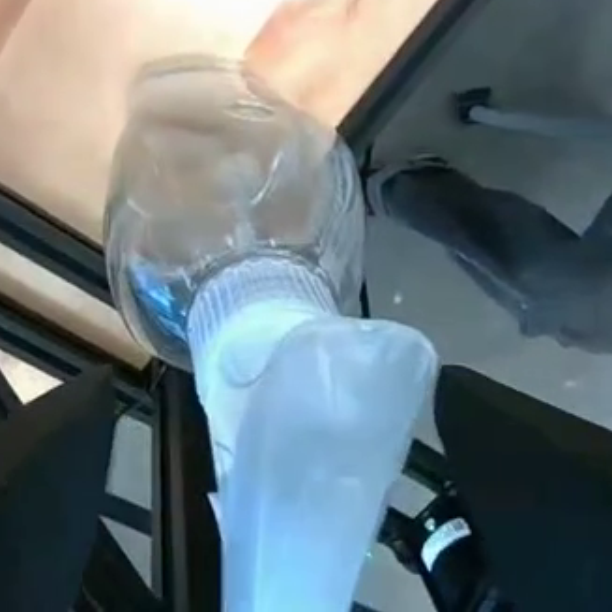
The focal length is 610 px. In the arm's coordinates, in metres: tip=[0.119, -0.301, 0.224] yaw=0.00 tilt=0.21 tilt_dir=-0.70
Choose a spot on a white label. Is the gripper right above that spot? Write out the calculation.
White label: at (451, 530)
Going straight down, the gripper lands at: (278, 392)
Gap right in the picture: about 0.169 m
Gap up in the picture: about -0.264 m
Picture right, in the arm's axes = (cos(yaw), sin(yaw)) = (cos(0.00), sin(0.00)) = (1.000, 0.000)
Picture up, in the arm's axes = (-sin(yaw), cos(yaw)) = (0.000, 1.000)
Move = gap right * picture right + gap up * picture up = 0.169 * (1.000, 0.000) + (-0.264) * (0.000, 1.000) = (0.169, -0.264) m
Goal = tip + move = (0.119, -0.301) + (0.169, -0.264) = (0.288, -0.565) m
Length of the move = sqrt(0.169^2 + (-0.264)^2) = 0.313 m
Lined up (within 0.02 m)? 0.313 >= 0.02, so no
